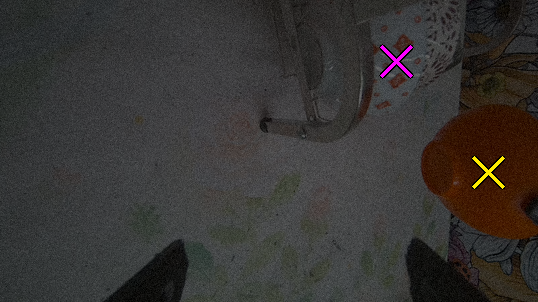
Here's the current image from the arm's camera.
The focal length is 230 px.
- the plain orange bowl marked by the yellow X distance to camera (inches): 6.9
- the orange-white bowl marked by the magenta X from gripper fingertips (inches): 4.7
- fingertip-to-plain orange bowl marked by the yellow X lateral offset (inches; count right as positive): +5.9
